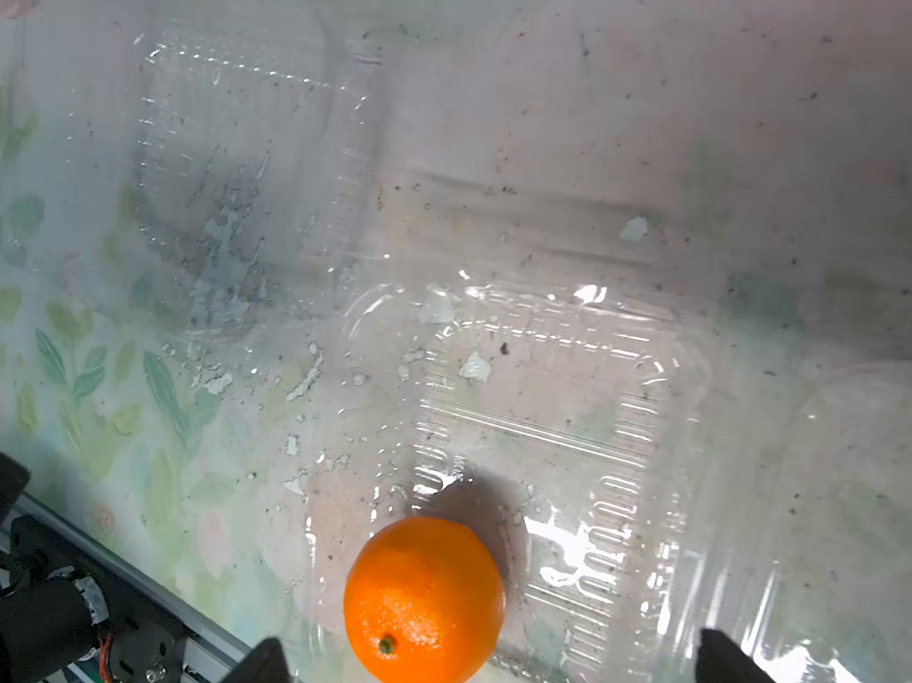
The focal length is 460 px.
Query: How far away is the orange seen at <426, 596> from the hand's fingertips? Answer in centimeters. Format: JSON
Result: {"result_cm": 10.8}
